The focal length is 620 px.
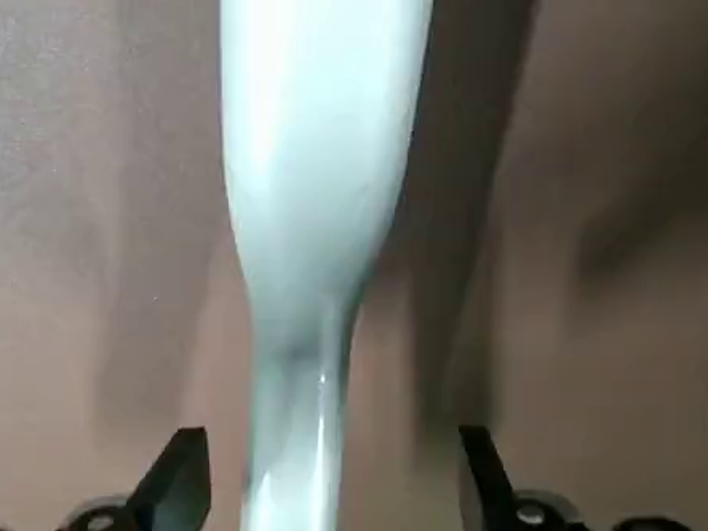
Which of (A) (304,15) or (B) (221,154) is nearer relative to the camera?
(A) (304,15)

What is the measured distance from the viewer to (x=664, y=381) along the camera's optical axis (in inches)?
8.76

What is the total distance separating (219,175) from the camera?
0.182 metres

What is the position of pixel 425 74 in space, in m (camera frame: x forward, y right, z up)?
(0.167, 0.020, 0.053)

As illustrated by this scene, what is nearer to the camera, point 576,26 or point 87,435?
point 576,26

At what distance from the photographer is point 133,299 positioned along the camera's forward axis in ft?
0.671

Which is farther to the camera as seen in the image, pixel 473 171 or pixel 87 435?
pixel 87 435

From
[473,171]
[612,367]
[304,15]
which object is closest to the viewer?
[304,15]

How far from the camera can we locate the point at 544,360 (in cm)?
21.7

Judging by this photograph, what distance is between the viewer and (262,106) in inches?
4.49

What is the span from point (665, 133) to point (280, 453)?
13.8 cm

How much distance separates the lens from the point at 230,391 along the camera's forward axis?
22.4cm

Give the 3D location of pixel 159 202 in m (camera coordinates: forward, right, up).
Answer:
(0.187, -0.059, 0.019)

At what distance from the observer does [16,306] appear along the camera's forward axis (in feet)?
0.675

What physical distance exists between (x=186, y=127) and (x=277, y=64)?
7.4 cm

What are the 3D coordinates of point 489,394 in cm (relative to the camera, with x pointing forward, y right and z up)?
(22.6, 4.9, -4.6)

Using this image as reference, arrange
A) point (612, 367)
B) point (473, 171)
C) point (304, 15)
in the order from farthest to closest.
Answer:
1. point (612, 367)
2. point (473, 171)
3. point (304, 15)

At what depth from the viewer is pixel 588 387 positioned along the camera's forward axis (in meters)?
0.224

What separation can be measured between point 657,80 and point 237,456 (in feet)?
0.634

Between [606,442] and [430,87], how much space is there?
15.5cm

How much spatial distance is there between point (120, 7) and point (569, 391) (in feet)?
0.626

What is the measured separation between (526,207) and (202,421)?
0.455 ft

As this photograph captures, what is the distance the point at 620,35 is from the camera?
162 mm
